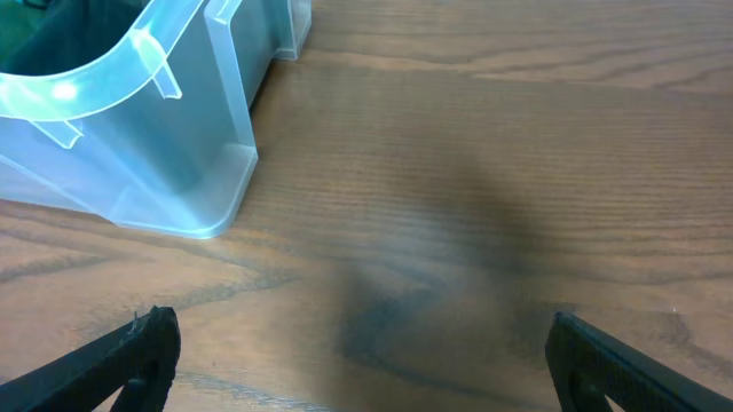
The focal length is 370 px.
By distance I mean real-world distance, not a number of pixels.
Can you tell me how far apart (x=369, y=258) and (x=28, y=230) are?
215mm

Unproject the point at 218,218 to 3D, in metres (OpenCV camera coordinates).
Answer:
(-0.086, 0.008, 0.221)

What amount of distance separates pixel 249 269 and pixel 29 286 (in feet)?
0.417

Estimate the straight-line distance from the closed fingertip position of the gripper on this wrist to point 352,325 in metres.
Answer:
0.110

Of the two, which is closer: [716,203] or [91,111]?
[91,111]

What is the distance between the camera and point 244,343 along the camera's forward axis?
196mm

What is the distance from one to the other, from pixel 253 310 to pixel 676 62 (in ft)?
1.238

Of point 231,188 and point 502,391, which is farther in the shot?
point 231,188

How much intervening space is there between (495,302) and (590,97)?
18.8 centimetres

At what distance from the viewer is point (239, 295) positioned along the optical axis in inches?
8.23

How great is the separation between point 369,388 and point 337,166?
0.454ft

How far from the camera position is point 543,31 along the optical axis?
0.326m

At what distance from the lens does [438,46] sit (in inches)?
12.48

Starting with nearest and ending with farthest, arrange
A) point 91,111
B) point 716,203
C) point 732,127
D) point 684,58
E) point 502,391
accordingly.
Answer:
point 91,111, point 502,391, point 716,203, point 732,127, point 684,58

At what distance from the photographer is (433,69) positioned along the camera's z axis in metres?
0.302

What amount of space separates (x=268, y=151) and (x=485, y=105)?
16.5 centimetres

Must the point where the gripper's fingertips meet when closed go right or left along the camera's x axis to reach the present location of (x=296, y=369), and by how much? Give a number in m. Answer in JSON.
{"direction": "left", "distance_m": 0.034}

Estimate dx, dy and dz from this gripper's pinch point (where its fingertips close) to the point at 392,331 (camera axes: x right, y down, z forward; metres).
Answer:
(0.016, 0.033, 0.104)

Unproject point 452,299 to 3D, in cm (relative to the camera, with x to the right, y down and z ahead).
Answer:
(5.0, 5.3, 20.7)

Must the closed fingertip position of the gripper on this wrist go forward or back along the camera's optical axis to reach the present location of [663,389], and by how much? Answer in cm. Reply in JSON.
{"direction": "back", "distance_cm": 3.4}

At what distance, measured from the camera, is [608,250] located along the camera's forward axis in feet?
0.725

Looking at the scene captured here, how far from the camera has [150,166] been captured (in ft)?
0.530

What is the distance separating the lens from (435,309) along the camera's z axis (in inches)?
8.05

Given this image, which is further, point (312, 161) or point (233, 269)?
point (312, 161)

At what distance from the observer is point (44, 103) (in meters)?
0.107

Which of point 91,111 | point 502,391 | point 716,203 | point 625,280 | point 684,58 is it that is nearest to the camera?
point 91,111

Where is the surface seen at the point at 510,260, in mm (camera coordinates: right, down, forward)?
(87, 33, 218)
